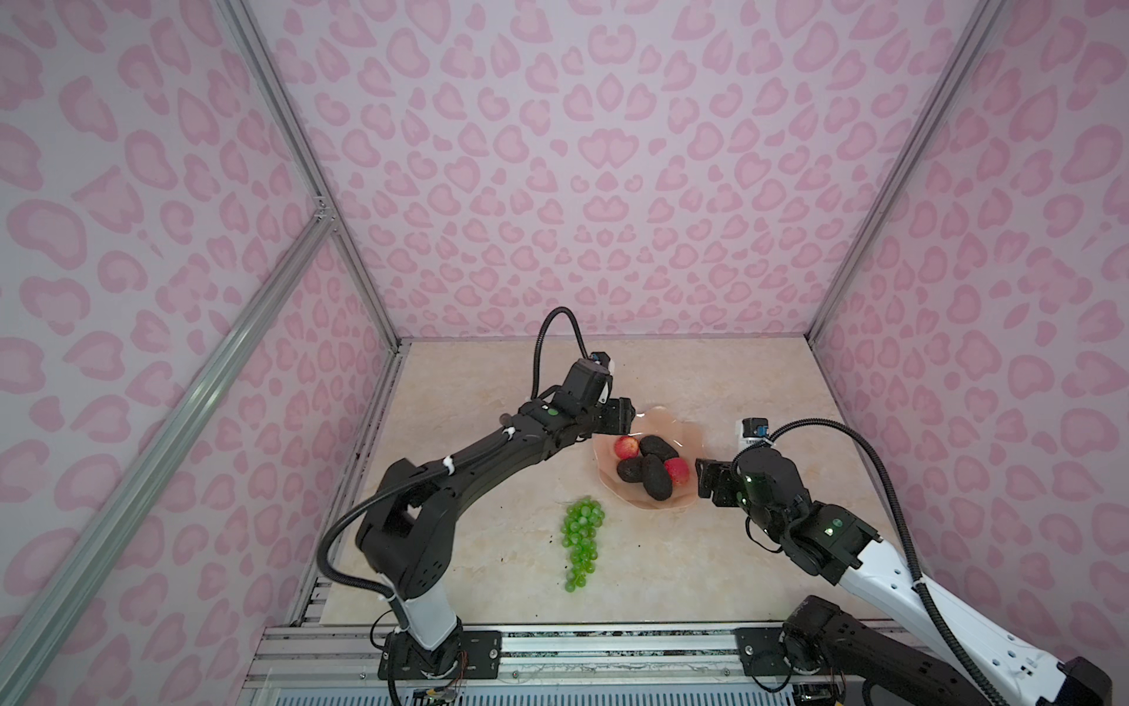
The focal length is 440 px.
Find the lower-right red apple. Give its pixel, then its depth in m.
(679, 472), 0.900 m
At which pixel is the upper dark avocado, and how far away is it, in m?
(630, 469), 0.916 m
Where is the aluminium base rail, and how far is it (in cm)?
(715, 654), 75.8 cm
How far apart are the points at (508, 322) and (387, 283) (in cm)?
32.4
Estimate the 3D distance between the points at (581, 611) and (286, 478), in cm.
61.5
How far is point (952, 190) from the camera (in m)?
0.810
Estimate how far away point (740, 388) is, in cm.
112.3
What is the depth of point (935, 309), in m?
0.855
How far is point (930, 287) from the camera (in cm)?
88.5
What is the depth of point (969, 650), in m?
0.432
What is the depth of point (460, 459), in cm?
51.9
